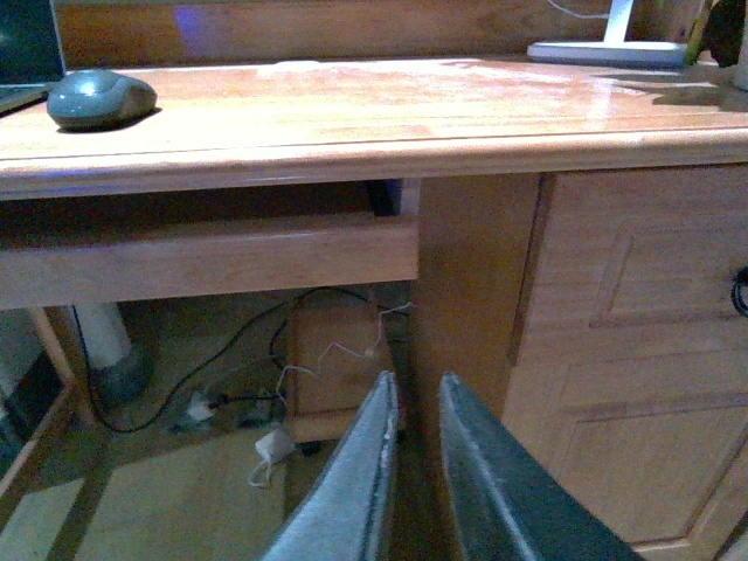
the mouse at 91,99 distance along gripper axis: 27.9 centimeters
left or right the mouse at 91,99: Left
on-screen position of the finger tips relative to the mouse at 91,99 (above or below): Below
